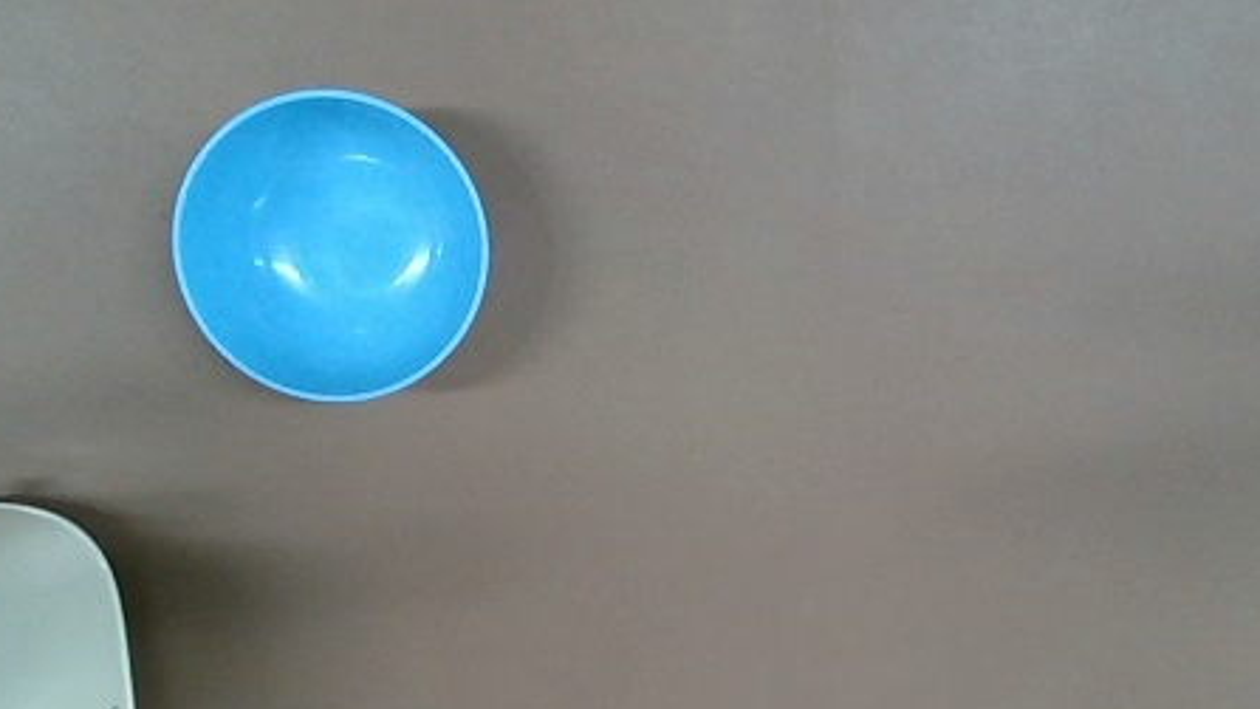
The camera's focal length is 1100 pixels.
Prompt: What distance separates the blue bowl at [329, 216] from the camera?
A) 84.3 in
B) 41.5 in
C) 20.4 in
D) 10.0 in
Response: C

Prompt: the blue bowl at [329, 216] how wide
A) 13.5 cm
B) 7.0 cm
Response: A

